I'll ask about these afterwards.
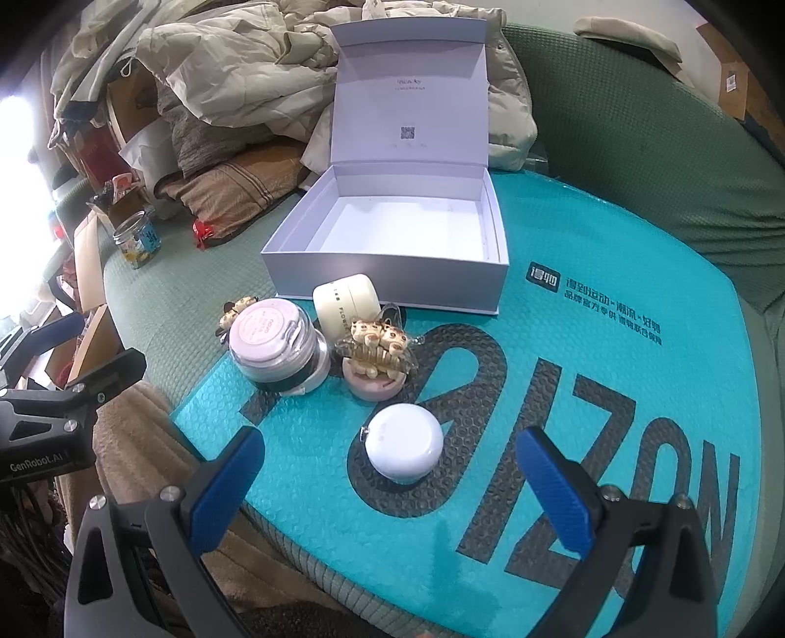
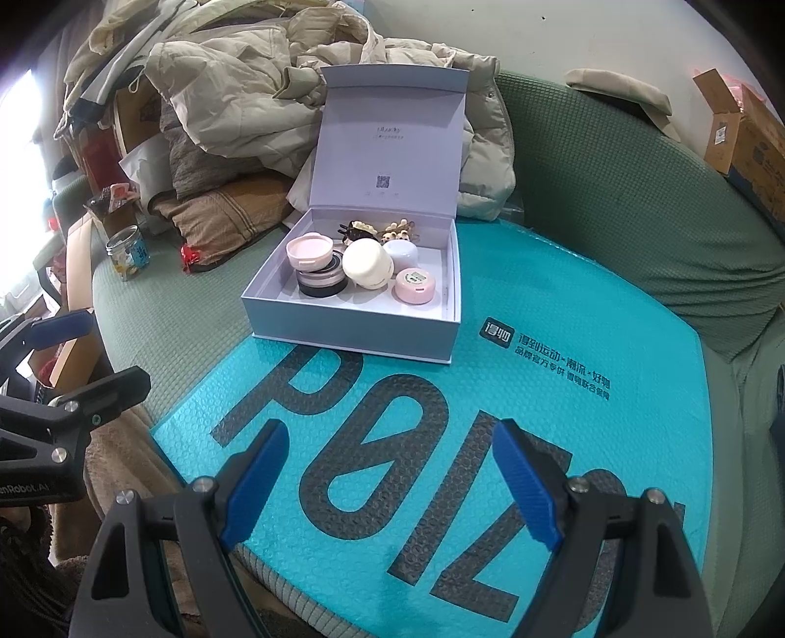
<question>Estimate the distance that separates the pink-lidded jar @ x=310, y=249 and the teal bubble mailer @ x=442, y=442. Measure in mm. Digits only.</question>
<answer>256</answer>
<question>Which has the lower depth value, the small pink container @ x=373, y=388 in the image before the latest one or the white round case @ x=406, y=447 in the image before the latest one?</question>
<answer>white round case</answer>
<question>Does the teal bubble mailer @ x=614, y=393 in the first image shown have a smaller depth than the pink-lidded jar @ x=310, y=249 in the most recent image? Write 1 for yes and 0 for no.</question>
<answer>1</answer>
